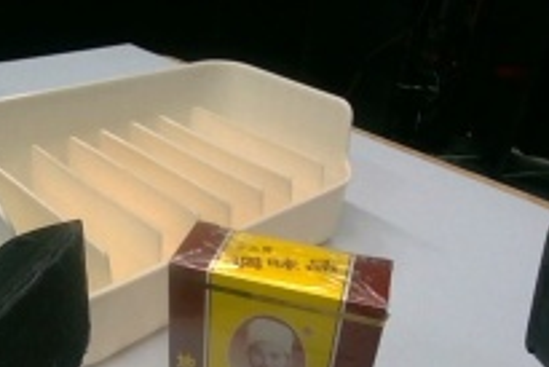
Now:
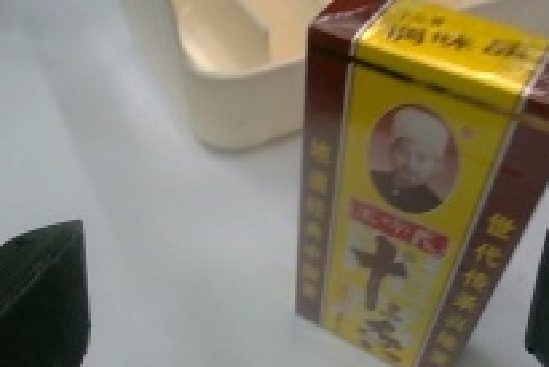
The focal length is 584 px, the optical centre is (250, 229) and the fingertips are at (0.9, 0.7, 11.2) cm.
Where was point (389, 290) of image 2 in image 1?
out of view
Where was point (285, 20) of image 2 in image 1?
[119, 243]
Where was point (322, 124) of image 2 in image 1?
[186, 340]
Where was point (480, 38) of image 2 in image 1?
[302, 260]
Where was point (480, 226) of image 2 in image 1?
out of view
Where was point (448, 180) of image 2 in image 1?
out of view
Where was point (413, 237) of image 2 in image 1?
out of view
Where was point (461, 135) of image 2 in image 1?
[303, 334]
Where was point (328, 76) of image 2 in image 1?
[189, 300]
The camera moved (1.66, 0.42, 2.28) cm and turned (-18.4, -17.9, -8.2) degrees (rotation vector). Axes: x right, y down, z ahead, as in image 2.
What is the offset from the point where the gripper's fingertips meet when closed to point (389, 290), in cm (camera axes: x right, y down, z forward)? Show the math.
In image 1: out of view, so can't triangulate
Estimated depth ≈ 17.8 cm
Right of the camera = (x − centre x) × depth ÷ focal length = (389 − 250) × 17.8 ÷ 584 = 4.2 cm
Down from the camera = (y − centre y) × depth ÷ focal length = (290 − 229) × 17.8 ÷ 584 = 1.9 cm
From the fingertips = (right, down, depth) − fingertips = (4.2, 1.9, 17.8) − (0.9, 0.7, 11.2) = (3.3, 1.2, 6.6) cm
If I closed now, would that point be between the fingertips? no
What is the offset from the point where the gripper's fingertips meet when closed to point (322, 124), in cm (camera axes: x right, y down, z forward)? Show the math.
In image 1: (186, 340)
Lens distortion: small
Without the rotation = (186, 340) rotated by (18.4, 17.9, 8.2) degrees = (369, 153)
Disparity in x = 369 − 322 = 47 px
Pixels from centre = 369 − 250 = 119 px
Depth = (focal length × move right − pixels from centre × move ahead) ÷ disparity = (584 × 1.66 − 119 × 2.28) ÷ 47 = (969.44 − 271.32) ÷ 47 = 698.12 ÷ 47 = 14.9 cm
Right of the camera = (x − centre x) × depth ÷ focal length = (322 − 250) × 14.9 ÷ 584 = 1.8 cm
Down from the camera = (y − centre y) × depth ÷ focal length = (124 − 229) × 14.9 ÷ 584 = -2.7 cm
From the fingertips = (right, down, depth) − fingertips = (1.8, -2.7, 14.9) − (0.9, 0.7, 11.2) = (0.9, -3.4, 3.7) cm
If I closed now, would that point be between the fingertips? no
